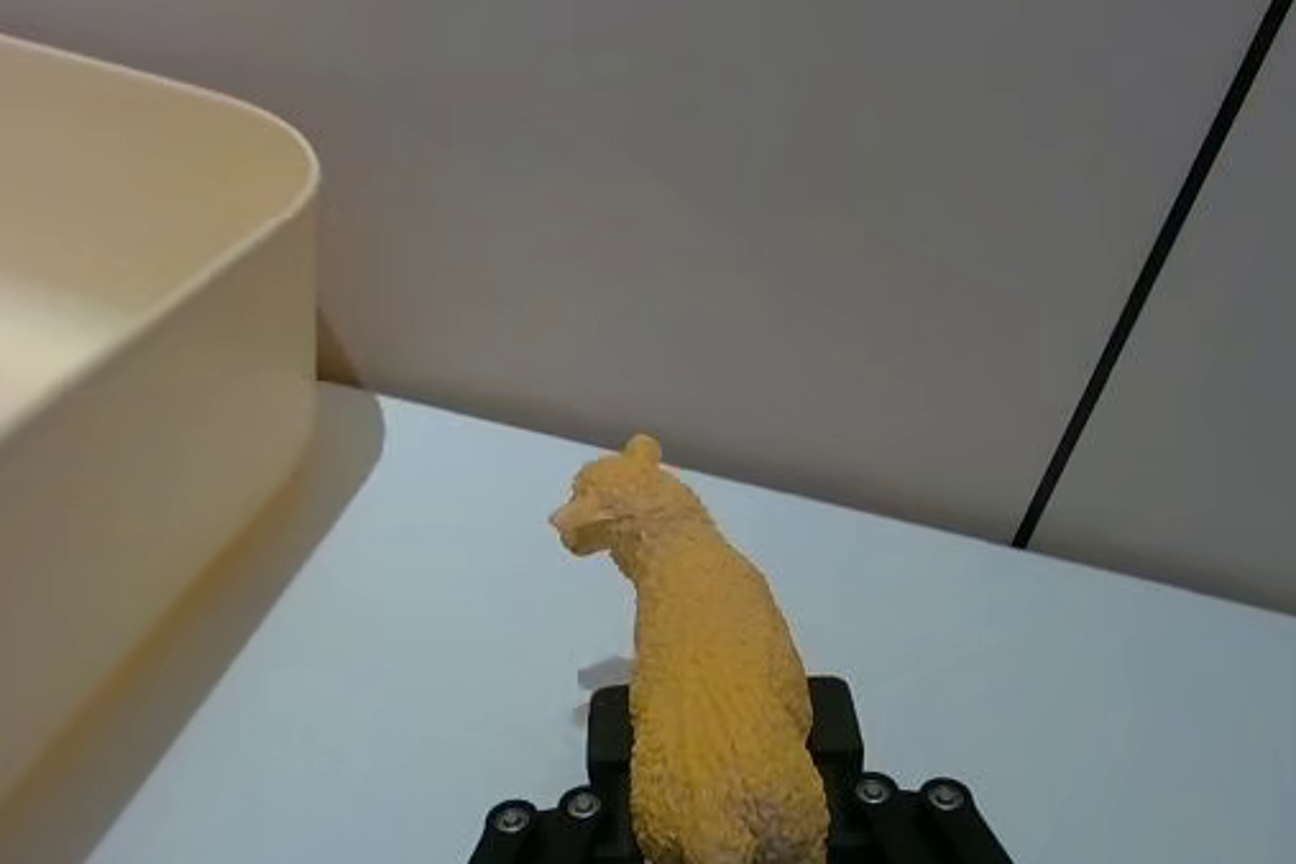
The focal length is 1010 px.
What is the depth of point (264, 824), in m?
0.197
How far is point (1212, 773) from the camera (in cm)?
25.5
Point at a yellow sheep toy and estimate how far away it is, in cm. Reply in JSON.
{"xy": [727, 778], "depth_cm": 14.5}
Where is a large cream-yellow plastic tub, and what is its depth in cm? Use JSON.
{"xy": [100, 223], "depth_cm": 27.0}
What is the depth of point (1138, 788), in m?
0.246
